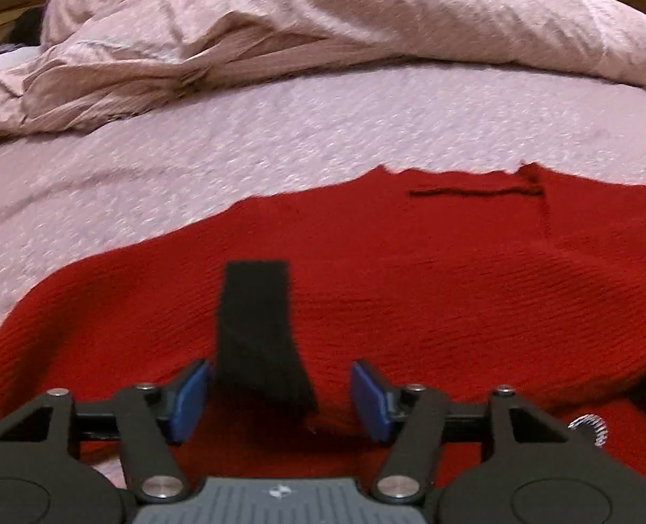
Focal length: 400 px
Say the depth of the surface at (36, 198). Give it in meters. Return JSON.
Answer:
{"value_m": 0.377}
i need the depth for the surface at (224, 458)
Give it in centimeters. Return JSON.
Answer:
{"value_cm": 15.5}
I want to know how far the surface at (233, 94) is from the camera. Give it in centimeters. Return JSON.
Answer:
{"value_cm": 55.6}
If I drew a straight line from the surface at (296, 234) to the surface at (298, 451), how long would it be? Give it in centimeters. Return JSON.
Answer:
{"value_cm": 14.8}
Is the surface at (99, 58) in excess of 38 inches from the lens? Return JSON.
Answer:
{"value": false}
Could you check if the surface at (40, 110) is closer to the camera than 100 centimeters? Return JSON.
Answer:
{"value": true}
